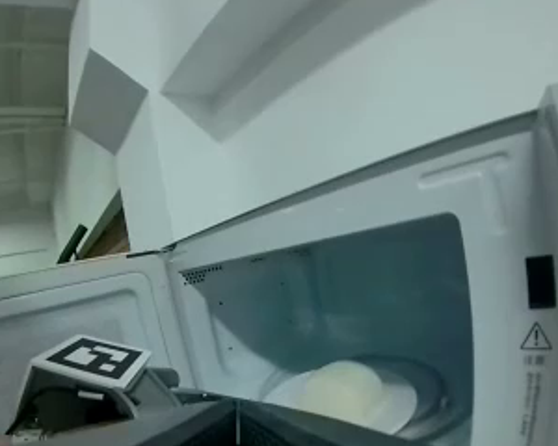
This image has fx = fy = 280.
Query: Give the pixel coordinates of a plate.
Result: x=400, y=404
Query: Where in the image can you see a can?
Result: No can visible.
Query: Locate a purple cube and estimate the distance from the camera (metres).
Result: Purple cube not visible.
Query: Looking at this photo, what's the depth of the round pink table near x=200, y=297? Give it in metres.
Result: Round pink table not visible.
